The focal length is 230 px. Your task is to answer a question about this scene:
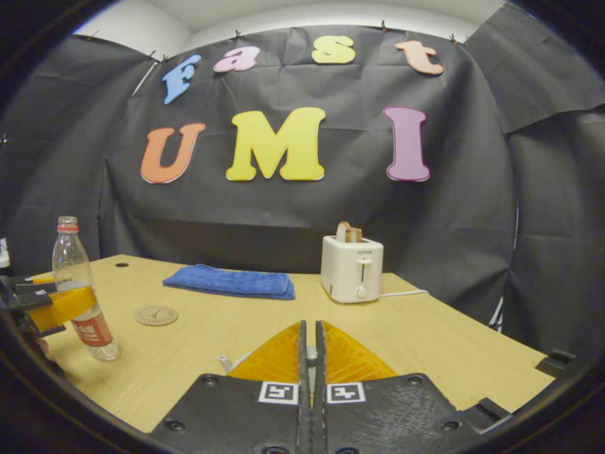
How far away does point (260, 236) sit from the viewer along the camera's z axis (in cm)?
77.8

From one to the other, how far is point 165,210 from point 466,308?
1.237 metres

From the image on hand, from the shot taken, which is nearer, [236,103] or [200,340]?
[200,340]

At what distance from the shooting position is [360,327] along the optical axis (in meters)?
0.409

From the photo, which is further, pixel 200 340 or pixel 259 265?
pixel 259 265

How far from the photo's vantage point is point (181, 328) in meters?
0.342

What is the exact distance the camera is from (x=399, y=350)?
30.3 cm

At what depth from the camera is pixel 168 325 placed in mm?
340

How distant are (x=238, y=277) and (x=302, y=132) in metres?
0.568

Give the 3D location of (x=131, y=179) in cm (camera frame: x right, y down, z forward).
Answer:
(-74.9, -24.6, 79.8)

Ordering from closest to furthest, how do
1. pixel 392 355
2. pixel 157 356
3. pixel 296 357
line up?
pixel 296 357, pixel 157 356, pixel 392 355

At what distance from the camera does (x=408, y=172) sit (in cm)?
68.4

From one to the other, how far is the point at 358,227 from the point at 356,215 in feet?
0.149

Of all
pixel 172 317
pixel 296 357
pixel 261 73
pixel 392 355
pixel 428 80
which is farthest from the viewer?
pixel 261 73

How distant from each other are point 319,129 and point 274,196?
302 mm

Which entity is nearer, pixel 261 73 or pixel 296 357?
pixel 296 357

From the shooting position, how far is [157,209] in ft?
2.593

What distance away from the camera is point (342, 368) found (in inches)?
3.34

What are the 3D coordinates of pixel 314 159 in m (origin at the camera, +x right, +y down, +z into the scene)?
(0.038, -0.253, 0.734)

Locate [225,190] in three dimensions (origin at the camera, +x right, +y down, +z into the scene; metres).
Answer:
(-0.269, -0.148, 0.774)

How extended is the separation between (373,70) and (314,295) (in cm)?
95.0

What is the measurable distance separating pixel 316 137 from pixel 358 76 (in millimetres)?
361

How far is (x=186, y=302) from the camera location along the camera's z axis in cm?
46.5
